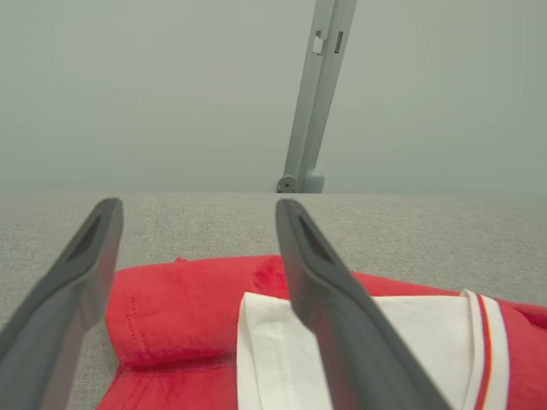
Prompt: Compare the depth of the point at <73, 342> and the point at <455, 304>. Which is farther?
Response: The point at <455, 304>.

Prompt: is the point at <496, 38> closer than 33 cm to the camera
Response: No.

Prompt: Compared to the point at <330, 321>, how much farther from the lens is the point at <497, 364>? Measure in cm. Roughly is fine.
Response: 14 cm.

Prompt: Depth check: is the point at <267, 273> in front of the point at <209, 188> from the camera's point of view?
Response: Yes.

